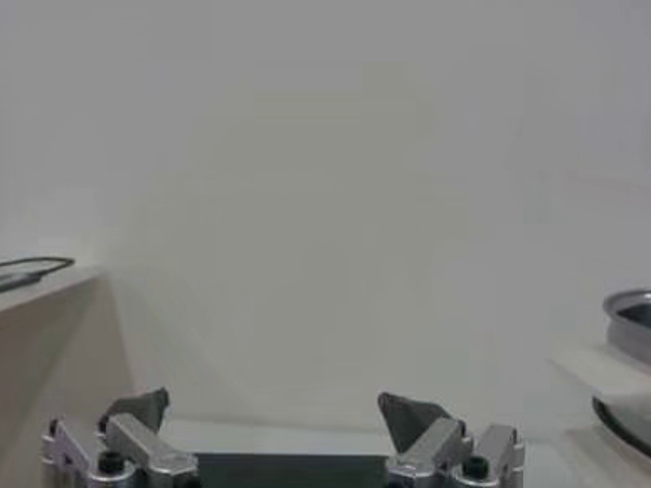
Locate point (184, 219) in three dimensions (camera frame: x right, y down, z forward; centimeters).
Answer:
(-17.7, -3.0, 67.4)

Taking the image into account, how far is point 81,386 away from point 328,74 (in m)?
0.508

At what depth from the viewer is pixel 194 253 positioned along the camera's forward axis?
677mm

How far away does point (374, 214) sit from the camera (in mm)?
667

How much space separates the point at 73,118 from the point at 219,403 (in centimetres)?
40.6

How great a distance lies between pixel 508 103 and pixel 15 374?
708mm

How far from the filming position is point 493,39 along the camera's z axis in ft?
2.128

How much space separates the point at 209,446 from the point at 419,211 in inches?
14.49

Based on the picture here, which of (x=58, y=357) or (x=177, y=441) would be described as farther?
(x=58, y=357)

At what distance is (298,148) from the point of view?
26.10 inches

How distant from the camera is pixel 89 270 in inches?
25.32

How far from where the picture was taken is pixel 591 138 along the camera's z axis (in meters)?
0.654

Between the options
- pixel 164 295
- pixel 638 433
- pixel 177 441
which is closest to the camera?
pixel 638 433

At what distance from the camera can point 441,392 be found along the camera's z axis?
0.683 m

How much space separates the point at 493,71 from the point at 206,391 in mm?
511

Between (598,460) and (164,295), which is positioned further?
(164,295)

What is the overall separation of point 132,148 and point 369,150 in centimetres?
29.0

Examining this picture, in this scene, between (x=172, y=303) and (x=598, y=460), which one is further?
(x=172, y=303)

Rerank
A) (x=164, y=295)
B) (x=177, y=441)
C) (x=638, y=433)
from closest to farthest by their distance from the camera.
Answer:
(x=638, y=433)
(x=177, y=441)
(x=164, y=295)

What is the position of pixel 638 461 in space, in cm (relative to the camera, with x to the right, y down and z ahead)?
(17.9, 12.6, 33.7)

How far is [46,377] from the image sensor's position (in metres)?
0.699

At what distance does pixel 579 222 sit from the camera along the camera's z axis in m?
0.662

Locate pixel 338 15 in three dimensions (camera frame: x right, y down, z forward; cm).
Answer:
(1.3, -26.0, 65.0)
